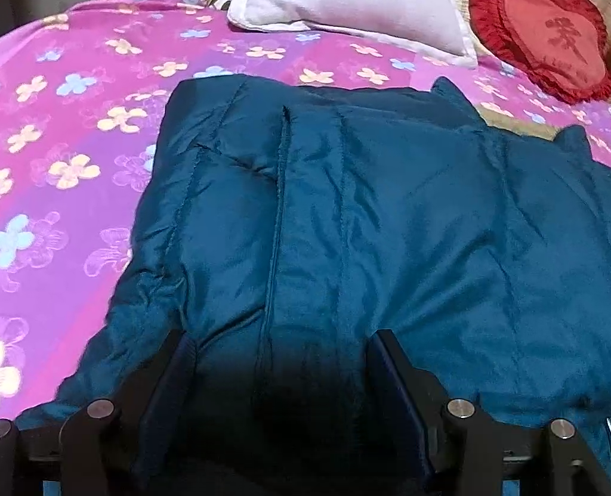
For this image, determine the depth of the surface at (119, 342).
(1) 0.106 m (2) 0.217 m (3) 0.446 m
1

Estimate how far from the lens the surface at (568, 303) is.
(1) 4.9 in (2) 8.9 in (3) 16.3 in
1

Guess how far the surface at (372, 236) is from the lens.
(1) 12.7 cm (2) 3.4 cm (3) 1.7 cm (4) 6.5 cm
1

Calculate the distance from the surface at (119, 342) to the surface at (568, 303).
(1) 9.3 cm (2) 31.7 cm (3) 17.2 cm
3

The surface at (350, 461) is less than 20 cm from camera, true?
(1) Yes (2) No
1

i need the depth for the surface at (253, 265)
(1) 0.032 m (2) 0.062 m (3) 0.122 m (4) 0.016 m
3

